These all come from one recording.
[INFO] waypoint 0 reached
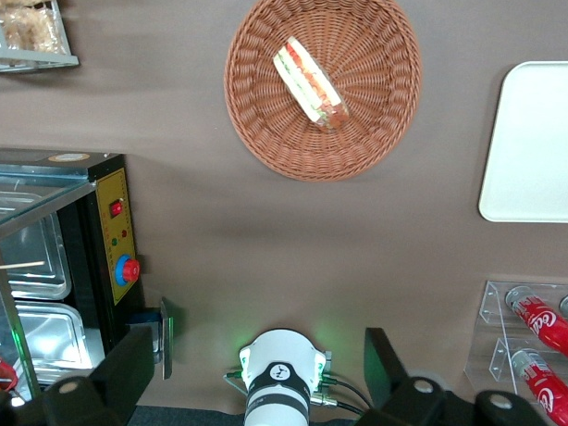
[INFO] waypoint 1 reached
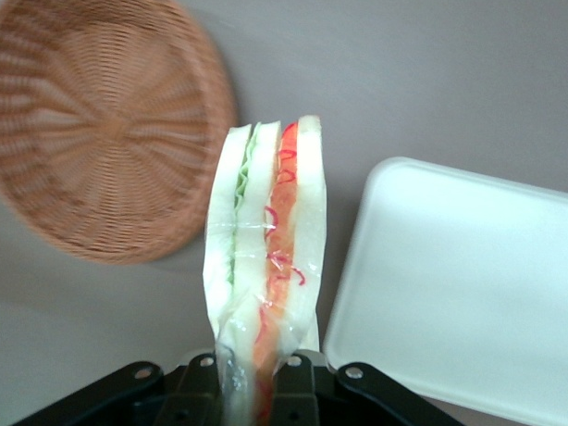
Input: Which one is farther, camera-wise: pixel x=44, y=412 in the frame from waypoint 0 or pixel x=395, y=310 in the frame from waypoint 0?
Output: Pixel x=395, y=310 in the frame from waypoint 0 is deeper.
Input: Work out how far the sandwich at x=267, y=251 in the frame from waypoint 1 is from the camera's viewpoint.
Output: About 13.7 centimetres from the camera.
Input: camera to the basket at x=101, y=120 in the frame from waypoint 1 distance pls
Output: Its depth is about 40.6 centimetres.
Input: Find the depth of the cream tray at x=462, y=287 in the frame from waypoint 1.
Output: Around 39.6 centimetres.
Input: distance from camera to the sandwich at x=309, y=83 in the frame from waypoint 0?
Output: 49.7 centimetres from the camera.
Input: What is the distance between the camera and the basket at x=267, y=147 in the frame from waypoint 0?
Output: Roughly 59.2 centimetres.
